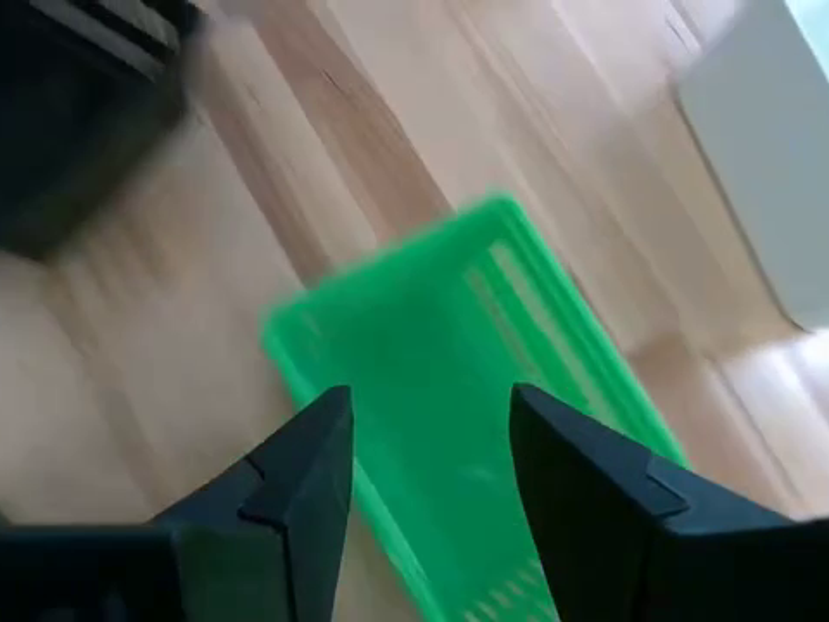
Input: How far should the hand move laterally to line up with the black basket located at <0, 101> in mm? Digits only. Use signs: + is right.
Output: -182
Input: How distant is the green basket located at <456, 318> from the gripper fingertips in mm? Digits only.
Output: 170
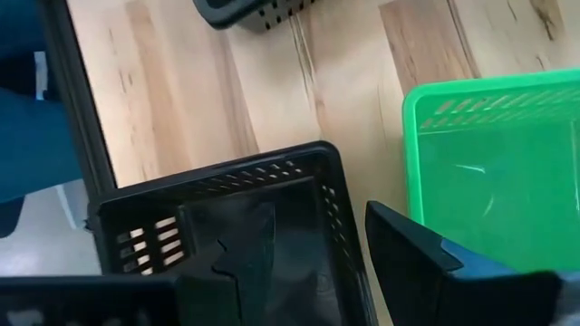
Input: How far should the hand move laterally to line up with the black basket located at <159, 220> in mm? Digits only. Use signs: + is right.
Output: -87
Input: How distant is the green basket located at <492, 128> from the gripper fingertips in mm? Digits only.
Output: 115
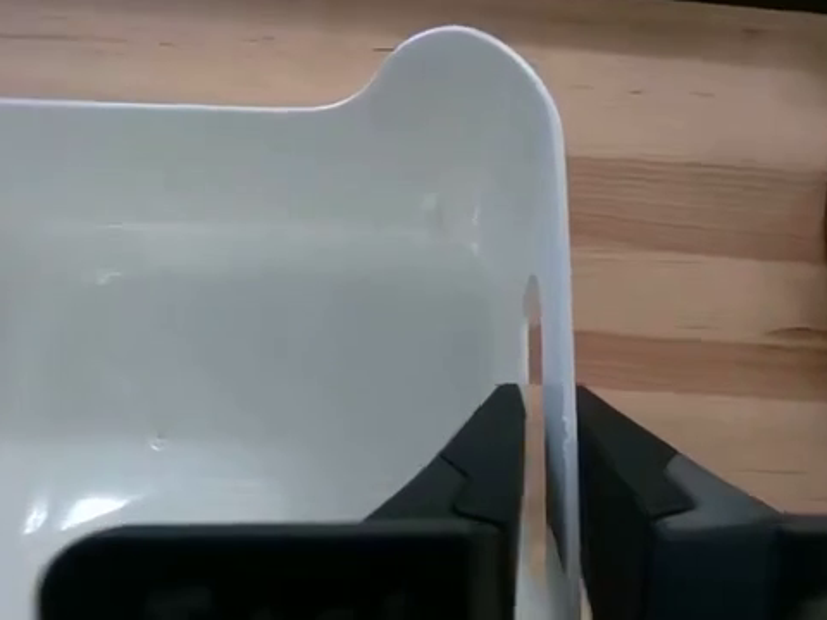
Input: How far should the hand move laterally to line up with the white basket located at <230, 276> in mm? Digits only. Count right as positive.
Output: -85
